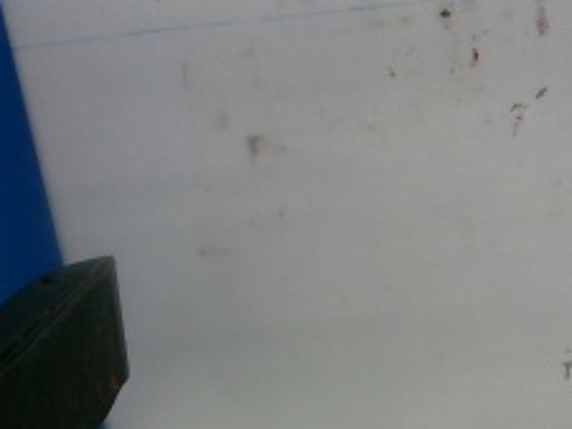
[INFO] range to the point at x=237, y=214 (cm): 19.8
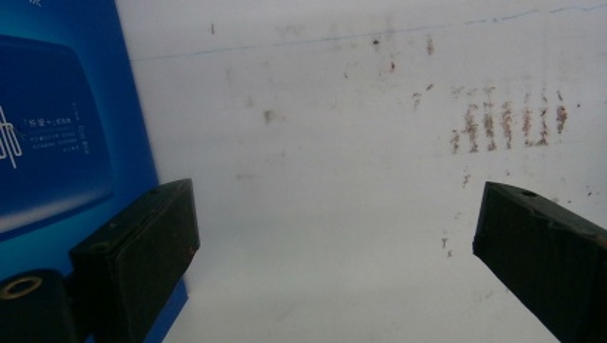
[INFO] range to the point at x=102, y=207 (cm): 14.0
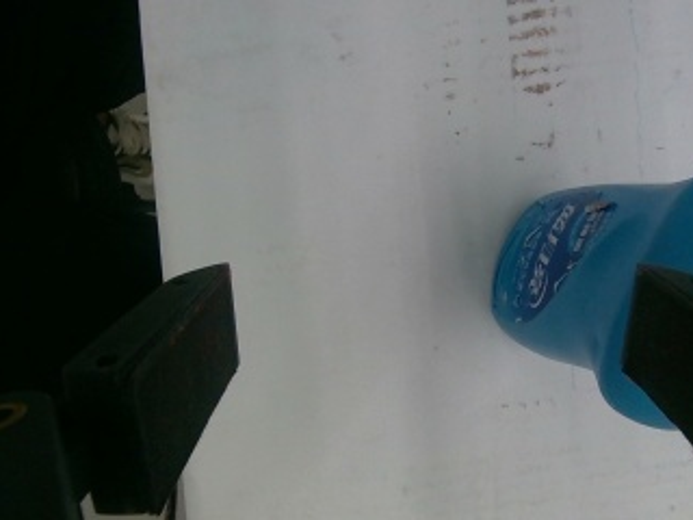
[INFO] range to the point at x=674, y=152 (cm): 27.8
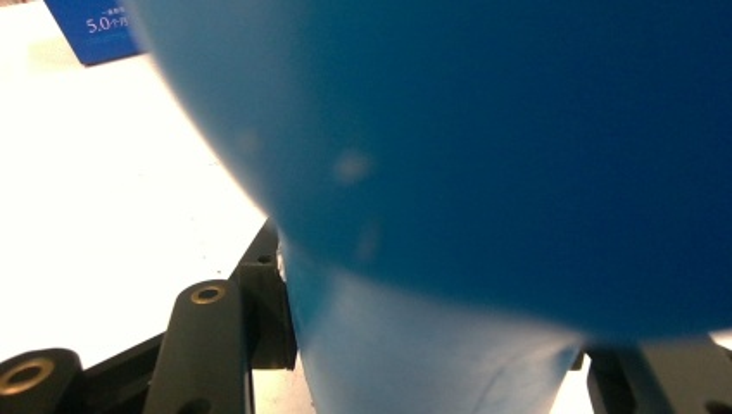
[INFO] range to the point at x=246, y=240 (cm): 19.6
